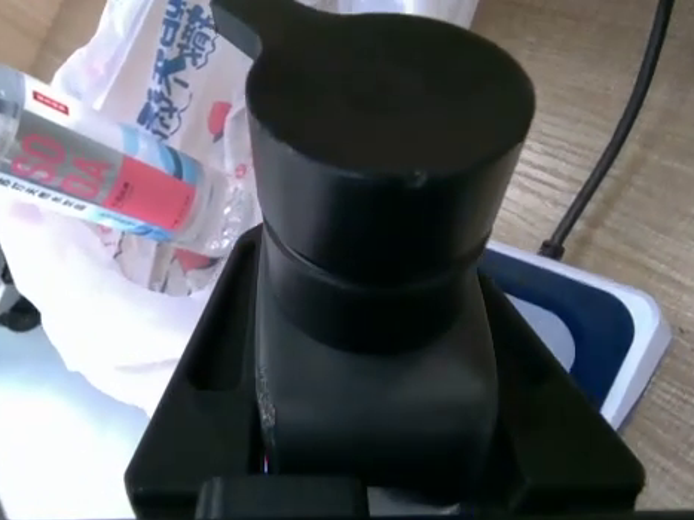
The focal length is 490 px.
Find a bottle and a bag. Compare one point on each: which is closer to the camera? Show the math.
Bottle: pixel (12, 134), depth ≈ 21.1 cm
Bag: pixel (158, 72), depth ≈ 32.1 cm
Compare the depths: 21.1 < 32.1
Answer: bottle
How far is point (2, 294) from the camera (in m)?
1.584
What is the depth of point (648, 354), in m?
0.142
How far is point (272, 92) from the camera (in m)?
0.062
